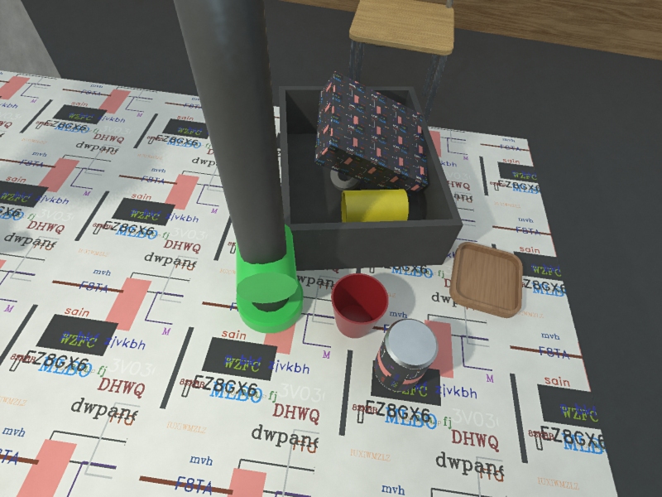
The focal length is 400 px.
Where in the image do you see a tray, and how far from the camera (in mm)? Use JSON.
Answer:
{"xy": [486, 280], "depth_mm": 744}

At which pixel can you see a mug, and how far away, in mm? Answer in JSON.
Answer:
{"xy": [374, 205], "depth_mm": 704}

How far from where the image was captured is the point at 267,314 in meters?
0.64

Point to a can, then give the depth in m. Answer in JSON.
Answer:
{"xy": [405, 354], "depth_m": 0.537}

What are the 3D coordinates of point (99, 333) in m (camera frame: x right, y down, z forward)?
(-0.372, 0.136, 0.642)

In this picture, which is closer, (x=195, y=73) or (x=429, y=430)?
(x=195, y=73)

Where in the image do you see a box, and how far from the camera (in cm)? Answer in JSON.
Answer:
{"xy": [370, 137], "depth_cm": 72.7}

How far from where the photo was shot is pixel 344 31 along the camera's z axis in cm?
260.1

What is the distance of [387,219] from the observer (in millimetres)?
715

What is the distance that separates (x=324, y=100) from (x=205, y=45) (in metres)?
0.48

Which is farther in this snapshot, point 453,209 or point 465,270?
point 465,270

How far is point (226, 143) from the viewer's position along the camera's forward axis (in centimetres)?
36.8

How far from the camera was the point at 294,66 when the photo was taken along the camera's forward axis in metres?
2.32

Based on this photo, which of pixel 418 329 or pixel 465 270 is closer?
pixel 418 329

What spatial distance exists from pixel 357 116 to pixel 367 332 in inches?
15.23

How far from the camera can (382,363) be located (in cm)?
57.7

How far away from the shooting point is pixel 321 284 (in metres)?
0.72

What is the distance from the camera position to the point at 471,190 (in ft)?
2.90

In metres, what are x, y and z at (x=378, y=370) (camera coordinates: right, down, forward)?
(0.072, 0.185, 0.606)

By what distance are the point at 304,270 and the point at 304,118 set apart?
39.0 cm

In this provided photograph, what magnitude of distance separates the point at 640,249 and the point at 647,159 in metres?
0.65
